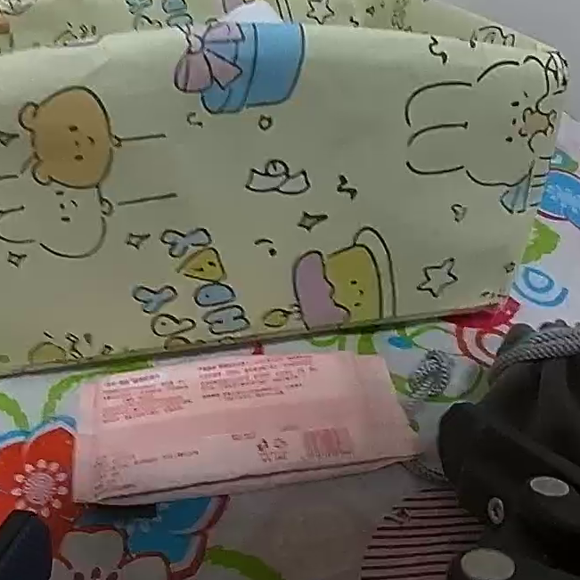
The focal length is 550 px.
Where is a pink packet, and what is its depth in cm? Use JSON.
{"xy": [170, 430], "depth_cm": 14.2}
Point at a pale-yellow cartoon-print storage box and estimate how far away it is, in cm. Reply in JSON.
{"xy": [71, 184], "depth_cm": 11.6}
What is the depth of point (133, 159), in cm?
11.5
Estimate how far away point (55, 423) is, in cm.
15.3
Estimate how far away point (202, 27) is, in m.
0.10
